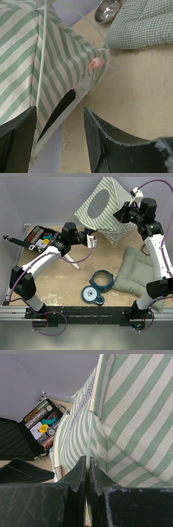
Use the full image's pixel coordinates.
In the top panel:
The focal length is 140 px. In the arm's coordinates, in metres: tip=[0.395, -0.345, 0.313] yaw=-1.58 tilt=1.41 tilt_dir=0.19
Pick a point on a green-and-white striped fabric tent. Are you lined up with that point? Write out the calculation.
Green-and-white striped fabric tent: pixel (4, 61)
Spot straight below the gripper: (163, 135)
Error right in the picture: about -0.051 m
Error up in the picture: about 0.069 m
Picture right, in the arm's axes = (cos(yaw), sin(yaw)) = (cos(-1.58), sin(-1.58)) = (-0.009, -1.000)
Picture up, in the arm's axes = (-sin(yaw), cos(yaw)) = (1.000, -0.009)
Move = error right * picture right + error up * picture up = -0.051 * (-0.009, -1.000) + 0.069 * (1.000, -0.009) = (0.069, 0.050) m
Target = tip + move = (0.395, -0.345) + (0.069, 0.050) = (0.464, -0.295) m
Length of the move = sqrt(0.069^2 + 0.050^2) = 0.085 m
Lined up (within 0.02 m)? 0.085 >= 0.02, so no
